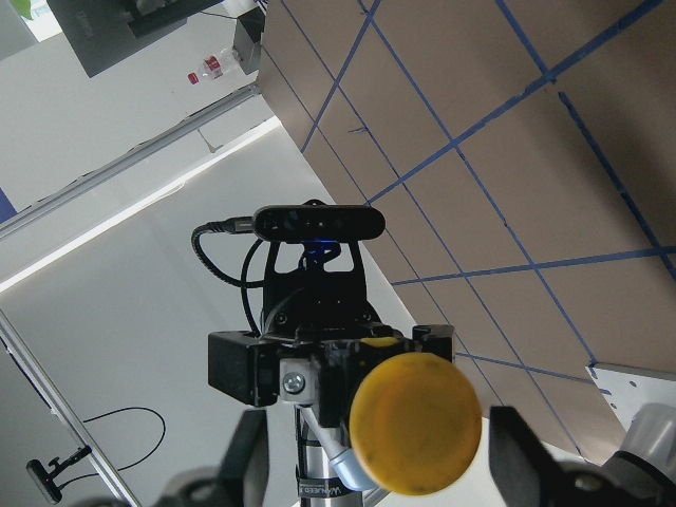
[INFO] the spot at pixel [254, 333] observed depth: 26 centimetres
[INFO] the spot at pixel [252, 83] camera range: 143 centimetres
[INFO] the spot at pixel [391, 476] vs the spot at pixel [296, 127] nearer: The spot at pixel [391, 476]
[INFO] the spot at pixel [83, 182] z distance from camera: 128 centimetres
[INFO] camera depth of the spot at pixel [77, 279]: 232 centimetres
